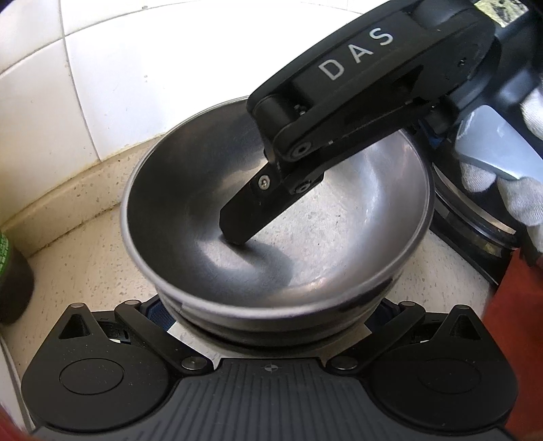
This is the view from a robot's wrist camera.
Query: At which pixel can you see any white wall tiles, and how far away, in cm?
Result: (112, 68), 14.9 cm
Query: How much is the distance from the surface at (144, 62) to the surface at (82, 168)? Use a full sentence.
Result: The actual distance between the surface at (144, 62) and the surface at (82, 168) is close to 11.1 cm.
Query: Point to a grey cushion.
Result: The camera can't see the grey cushion from here.
